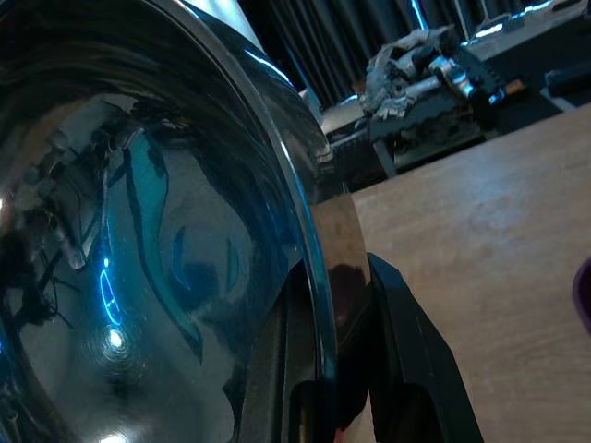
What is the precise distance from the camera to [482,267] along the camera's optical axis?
1.052ft

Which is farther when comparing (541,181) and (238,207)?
(541,181)

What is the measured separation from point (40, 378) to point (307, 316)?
0.509 feet

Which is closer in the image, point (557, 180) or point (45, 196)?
point (45, 196)

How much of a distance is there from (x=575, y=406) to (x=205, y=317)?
0.208m

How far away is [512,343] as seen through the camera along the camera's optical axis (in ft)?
0.822

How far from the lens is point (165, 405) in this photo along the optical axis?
14.5cm

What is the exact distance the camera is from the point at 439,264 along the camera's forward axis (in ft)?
1.152

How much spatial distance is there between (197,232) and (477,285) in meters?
0.259

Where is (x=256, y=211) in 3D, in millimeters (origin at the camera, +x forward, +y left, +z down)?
(111, 11, -2)

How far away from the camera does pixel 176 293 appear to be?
0.142 meters

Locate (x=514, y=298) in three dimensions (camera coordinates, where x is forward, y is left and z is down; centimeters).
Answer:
(27.8, -16.3, 5.9)

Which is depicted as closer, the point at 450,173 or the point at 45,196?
the point at 45,196

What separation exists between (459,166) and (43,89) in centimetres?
44.8

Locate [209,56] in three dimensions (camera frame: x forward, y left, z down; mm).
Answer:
(67, 15, -29)

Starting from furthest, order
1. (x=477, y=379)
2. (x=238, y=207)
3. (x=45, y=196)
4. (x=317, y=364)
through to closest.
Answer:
1. (x=477, y=379)
2. (x=45, y=196)
3. (x=238, y=207)
4. (x=317, y=364)

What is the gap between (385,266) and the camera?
8.9 cm

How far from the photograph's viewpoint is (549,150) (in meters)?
0.402

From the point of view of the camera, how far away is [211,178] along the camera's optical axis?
12.1 centimetres

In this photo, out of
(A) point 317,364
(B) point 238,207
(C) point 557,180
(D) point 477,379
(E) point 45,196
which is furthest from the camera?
(C) point 557,180

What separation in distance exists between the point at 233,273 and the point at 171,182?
40 millimetres

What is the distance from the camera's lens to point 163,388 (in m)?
0.147
